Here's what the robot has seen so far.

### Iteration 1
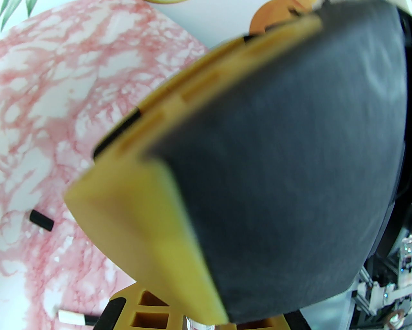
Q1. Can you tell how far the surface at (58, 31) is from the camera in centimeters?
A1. 28.7

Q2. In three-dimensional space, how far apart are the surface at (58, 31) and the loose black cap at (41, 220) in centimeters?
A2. 35.8

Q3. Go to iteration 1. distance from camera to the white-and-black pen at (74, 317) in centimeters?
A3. 15.8


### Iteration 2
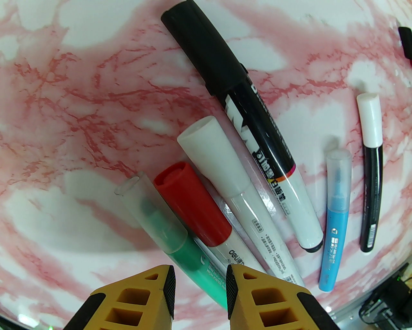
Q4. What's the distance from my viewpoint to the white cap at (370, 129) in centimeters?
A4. 9.6

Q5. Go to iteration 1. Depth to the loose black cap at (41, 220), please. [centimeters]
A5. 18.4

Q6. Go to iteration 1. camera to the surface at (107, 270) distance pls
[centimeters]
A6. 21.6


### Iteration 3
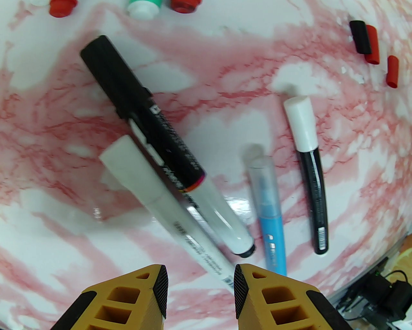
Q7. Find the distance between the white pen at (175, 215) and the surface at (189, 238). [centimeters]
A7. 1.6

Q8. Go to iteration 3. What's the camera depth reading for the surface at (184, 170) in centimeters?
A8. 9.6


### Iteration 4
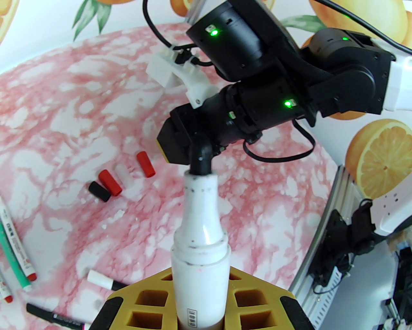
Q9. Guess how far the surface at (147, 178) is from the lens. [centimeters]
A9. 31.4

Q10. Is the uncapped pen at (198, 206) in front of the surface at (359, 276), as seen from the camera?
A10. Yes.

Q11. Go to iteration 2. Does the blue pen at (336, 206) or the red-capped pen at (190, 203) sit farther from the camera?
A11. blue pen

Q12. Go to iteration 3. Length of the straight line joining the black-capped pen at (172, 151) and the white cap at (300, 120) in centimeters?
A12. 7.4

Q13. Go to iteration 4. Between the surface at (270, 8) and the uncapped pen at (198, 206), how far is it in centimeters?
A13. 68.0

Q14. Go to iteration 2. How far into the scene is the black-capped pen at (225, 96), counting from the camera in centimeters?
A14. 7.7

